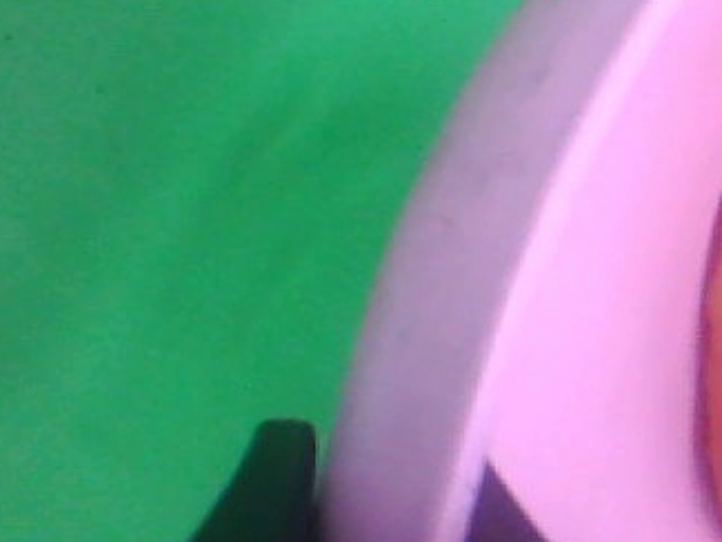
camera depth of the spot at pixel <218, 445>:
280 millimeters
the spot at pixel <189, 274> depth (from camera):
271 millimeters
the spot at pixel <21, 434> distance from lens:
250 millimeters
Euclidean distance the spot at pixel <25, 272> to the spot at pixel <218, 445>:
67 millimeters
the spot at pixel <136, 241> camera range:
262 millimeters
direct distance the spot at pixel <136, 241>–the spot at pixel <229, 376>:
43 millimeters
camera depth of the spot at pixel <245, 280>:
281 millimeters
depth of the spot at pixel <229, 376>:
280 millimeters
